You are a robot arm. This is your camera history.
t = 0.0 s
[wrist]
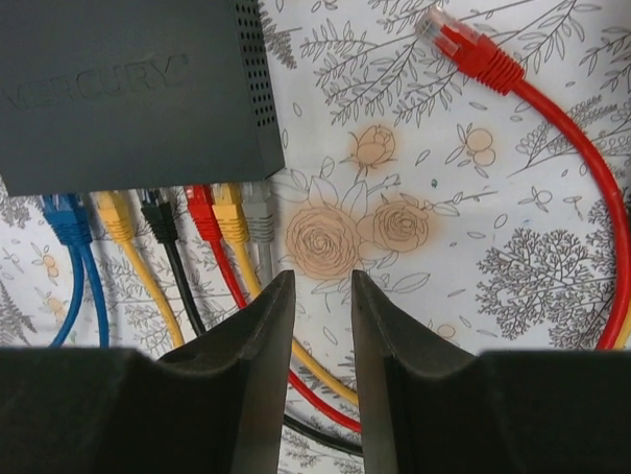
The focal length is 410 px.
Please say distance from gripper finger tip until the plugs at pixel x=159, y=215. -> 0.109 m
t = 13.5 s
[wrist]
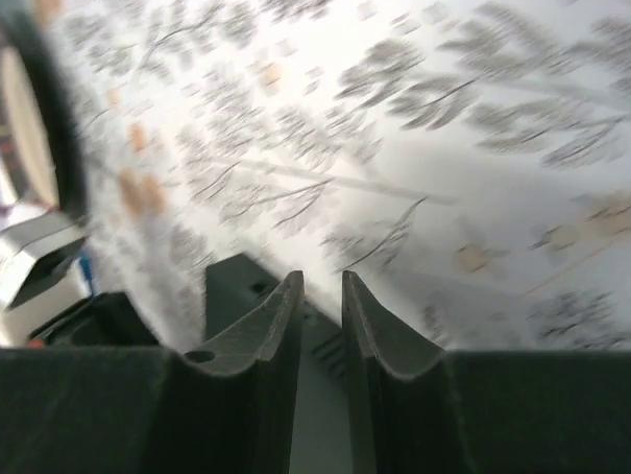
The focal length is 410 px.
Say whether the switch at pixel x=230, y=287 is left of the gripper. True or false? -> True
